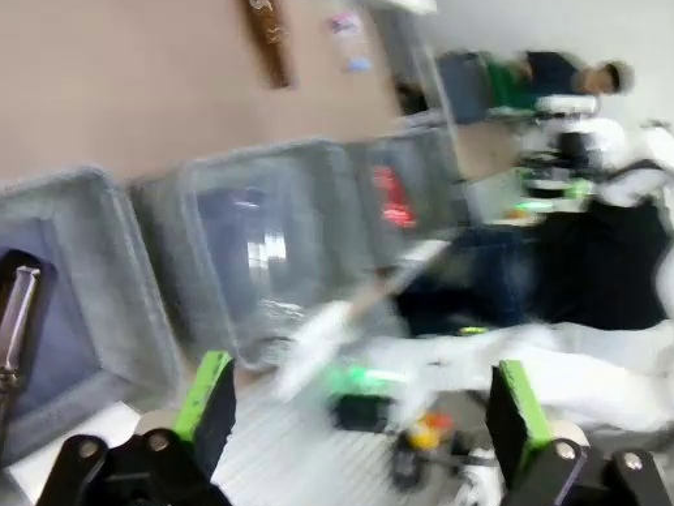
How far back from the lens is the spot at pixel (265, 213)? Report lengths in metres.
Answer:
0.652
Find the distance between the spot at pixel (3, 489) and the camera. Report lengths in metres.
Answer:
0.275
Which is nearest the camera out of the spot at pixel (215, 138) and the spot at pixel (394, 491)?
Answer:
spot at pixel (215, 138)
